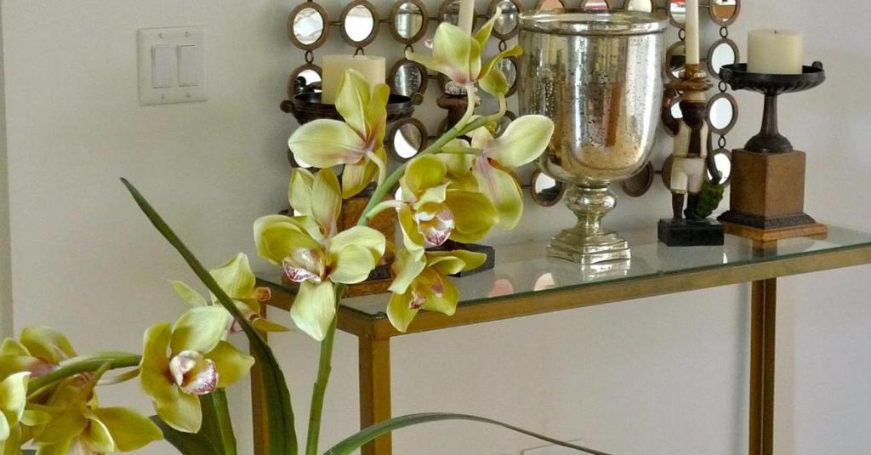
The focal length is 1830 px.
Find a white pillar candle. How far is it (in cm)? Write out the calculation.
Position in the image: (350, 63)
Endpoints: (321, 82), (386, 61)
Apparent size = sqrt((386 - 321)^2 + (82 - 61)^2) = 68 px
True size ≈ 8.9 cm
Distance from the camera = focal length * true size / apparent size = 1830 * 8.9 / 68 = 239.5 cm
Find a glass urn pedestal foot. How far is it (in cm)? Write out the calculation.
Position in the image: (589, 230)
Endpoints: (589, 186), (589, 264)
Apparent size = 264 - 186 = 78 px
True size ≈ 11.1 cm
Distance from the camera = focal length * true size / apparent size = 1830 * 11.1 / 78 = 260.4 cm
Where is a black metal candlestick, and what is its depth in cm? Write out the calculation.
Position in the image: (771, 95)
Endpoints: (760, 151), (776, 74)
Apparent size = sqrt((776 - 760)^2 + (151 - 74)^2) = 79 px
True size ≈ 11.7 cm
Distance from the camera = focal length * true size / apparent size = 1830 * 11.7 / 79 = 271.0 cm
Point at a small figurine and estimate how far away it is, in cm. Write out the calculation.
Position in the image: (691, 167)
Endpoints: (688, 65), (693, 245)
Apparent size = sqrt((693 - 688)^2 + (245 - 65)^2) = 180 px
True size ≈ 26.5 cm
Distance from the camera = focal length * true size / apparent size = 1830 * 26.5 / 180 = 269.4 cm
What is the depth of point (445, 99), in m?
2.595
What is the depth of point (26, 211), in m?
2.395
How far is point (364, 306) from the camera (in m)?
2.337
